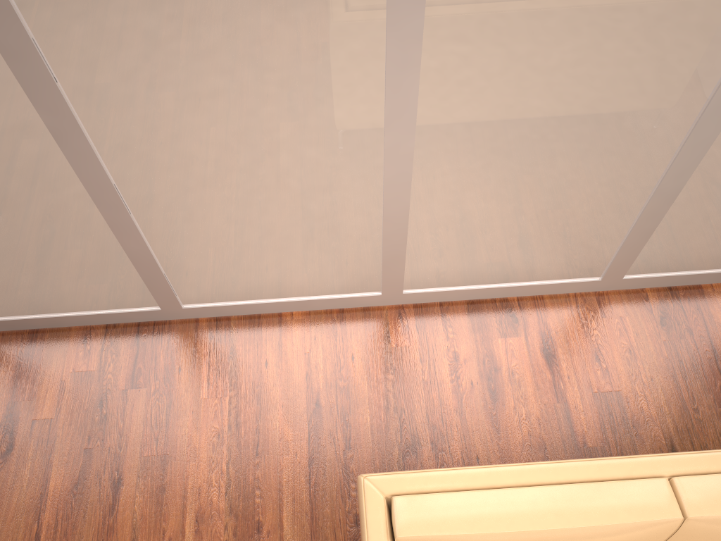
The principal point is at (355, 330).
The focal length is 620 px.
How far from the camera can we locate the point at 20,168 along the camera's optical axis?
202cm

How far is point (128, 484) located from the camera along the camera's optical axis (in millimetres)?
2626

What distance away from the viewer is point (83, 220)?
2.28 m

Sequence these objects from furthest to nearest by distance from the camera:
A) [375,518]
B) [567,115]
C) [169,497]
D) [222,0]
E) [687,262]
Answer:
1. [687,262]
2. [169,497]
3. [567,115]
4. [375,518]
5. [222,0]

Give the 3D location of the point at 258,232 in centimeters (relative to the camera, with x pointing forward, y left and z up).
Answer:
(241, 38, 38)

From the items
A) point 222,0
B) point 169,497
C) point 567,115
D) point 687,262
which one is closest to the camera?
point 222,0

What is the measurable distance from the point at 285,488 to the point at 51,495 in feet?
3.23

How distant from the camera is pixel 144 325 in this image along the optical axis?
297 cm

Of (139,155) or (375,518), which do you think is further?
(139,155)

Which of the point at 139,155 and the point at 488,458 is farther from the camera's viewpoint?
the point at 488,458

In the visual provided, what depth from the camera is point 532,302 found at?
298 centimetres

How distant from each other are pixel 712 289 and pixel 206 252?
236 centimetres

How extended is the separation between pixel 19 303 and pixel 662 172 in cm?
268

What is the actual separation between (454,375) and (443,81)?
1.38 meters

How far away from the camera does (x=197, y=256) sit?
8.28ft

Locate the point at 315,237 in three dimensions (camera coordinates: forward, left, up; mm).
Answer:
(2453, 158, 370)

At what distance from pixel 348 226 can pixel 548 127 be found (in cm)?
80

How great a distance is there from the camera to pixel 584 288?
2.93m

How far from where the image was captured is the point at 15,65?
167 cm

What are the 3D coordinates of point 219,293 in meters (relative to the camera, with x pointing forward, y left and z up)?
(2.78, 0.61, 0.17)

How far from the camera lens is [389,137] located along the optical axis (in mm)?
1991

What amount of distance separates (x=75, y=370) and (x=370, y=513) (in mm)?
1772

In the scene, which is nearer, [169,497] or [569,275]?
[169,497]
